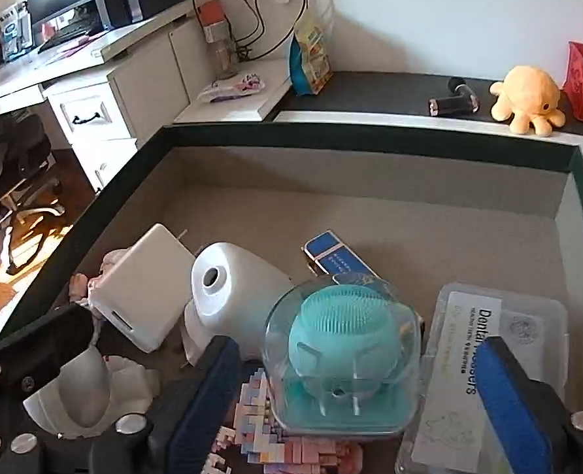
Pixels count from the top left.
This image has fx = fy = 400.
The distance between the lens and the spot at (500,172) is 213 mm.
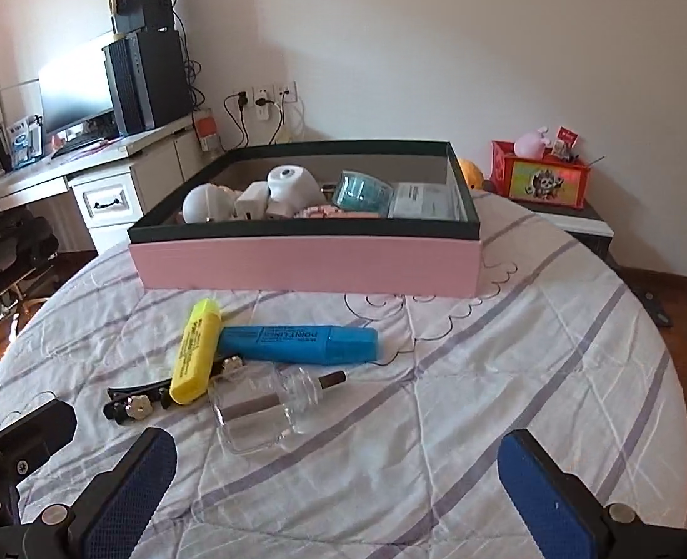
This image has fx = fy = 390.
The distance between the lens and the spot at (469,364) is 216 mm.
